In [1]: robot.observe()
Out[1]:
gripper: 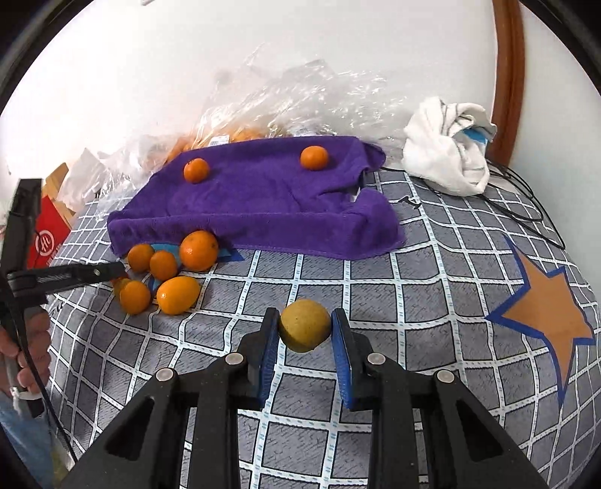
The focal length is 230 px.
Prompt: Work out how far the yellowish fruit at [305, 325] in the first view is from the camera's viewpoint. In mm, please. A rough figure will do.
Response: Approximately 108 millimeters

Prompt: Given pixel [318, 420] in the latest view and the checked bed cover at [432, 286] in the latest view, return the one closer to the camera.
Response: Pixel [318, 420] in the latest view

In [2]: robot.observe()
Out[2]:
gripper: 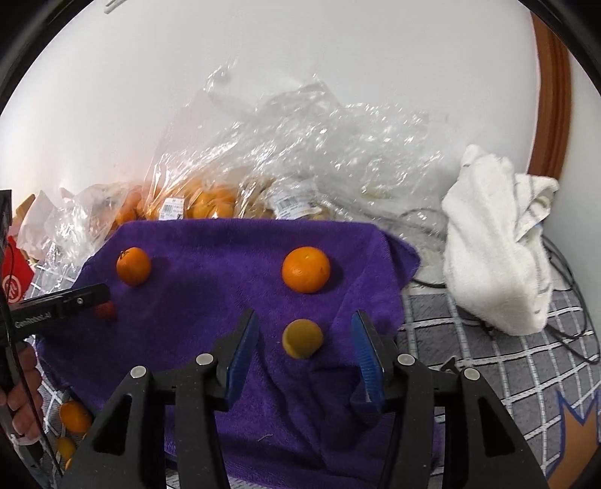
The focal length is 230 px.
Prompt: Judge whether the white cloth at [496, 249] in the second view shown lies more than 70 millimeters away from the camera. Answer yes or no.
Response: Yes

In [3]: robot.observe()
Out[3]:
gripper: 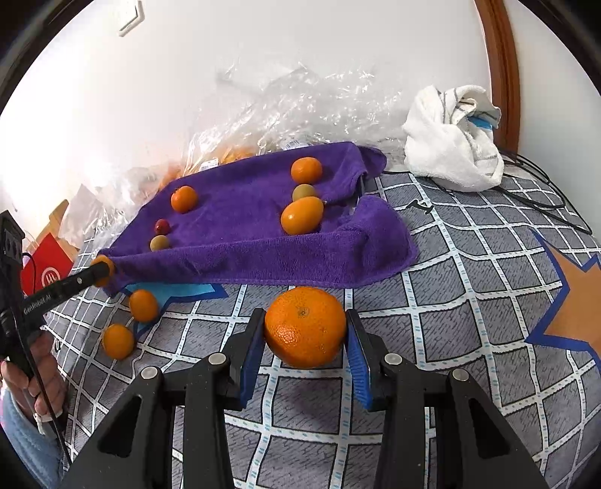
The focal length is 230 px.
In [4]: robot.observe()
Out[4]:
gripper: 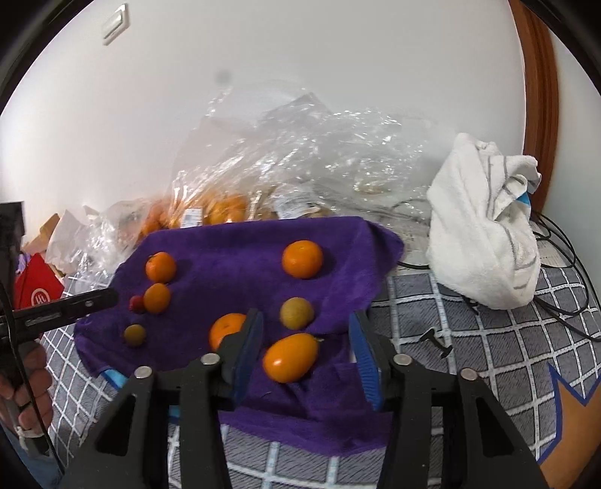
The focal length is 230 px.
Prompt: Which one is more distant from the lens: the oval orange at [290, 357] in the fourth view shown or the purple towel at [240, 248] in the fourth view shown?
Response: The purple towel

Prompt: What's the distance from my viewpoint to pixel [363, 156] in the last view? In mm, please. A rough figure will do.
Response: Approximately 299 millimeters

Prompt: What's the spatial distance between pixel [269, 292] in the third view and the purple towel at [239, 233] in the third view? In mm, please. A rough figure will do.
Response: Approximately 91 millimeters

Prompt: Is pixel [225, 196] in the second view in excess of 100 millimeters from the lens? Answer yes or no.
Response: Yes

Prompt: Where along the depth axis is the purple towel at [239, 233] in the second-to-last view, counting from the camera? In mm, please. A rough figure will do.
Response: Approximately 238 millimeters

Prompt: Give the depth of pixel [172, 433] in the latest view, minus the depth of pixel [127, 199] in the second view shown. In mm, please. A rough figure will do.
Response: -175 millimeters

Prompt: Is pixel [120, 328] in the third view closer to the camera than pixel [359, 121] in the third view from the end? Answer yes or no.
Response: Yes

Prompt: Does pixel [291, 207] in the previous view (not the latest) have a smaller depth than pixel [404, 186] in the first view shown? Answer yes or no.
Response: Yes

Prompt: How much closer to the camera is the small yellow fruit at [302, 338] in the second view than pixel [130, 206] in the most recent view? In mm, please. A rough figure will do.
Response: 226 millimeters

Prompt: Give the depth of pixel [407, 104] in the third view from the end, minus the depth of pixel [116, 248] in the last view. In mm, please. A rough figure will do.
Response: -54 millimeters

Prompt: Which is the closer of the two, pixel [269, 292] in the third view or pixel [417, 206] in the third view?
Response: Pixel [269, 292] in the third view

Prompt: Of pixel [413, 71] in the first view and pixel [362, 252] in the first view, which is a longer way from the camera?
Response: Pixel [413, 71] in the first view

